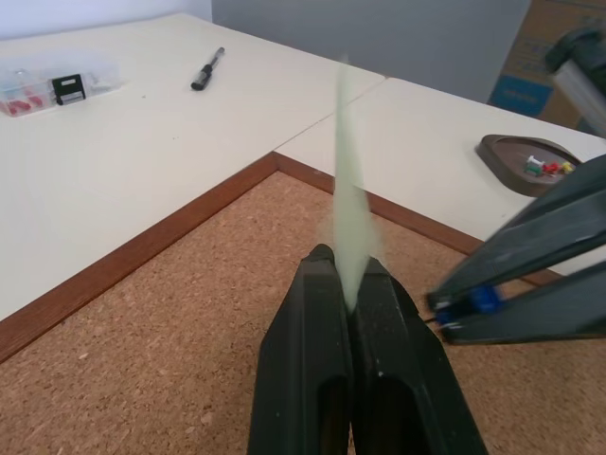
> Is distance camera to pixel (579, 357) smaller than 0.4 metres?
Yep.
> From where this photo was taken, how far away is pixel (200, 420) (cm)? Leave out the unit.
13.6
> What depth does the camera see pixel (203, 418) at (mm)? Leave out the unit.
136
